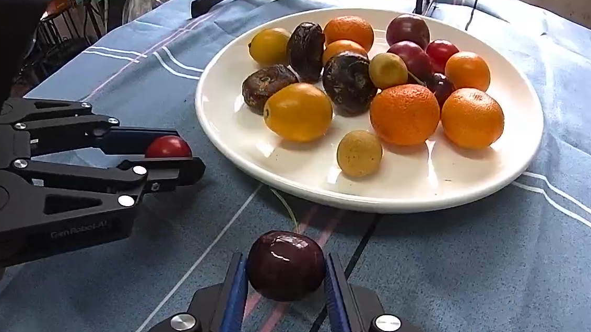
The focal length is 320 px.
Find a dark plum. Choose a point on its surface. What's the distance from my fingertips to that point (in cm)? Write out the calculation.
Where the fingertips would meet: pixel (289, 269), depth ≈ 12.9 cm
Dark plum: pixel (286, 265), depth ≈ 11.6 cm
Forward = object depth − fingertip depth = 11.6 − 12.9 = -1.3 cm
Right of the fingertips ≈ -0.1 cm
Down from the fingertips ≈ -0.5 cm
Total distance = √(forward² + right² + down²) = √((-1.3)² + (-0.1)² + (-0.5)²) = 1.4 cm
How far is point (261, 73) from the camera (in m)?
0.226
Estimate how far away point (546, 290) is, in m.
0.123
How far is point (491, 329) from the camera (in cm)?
11.9
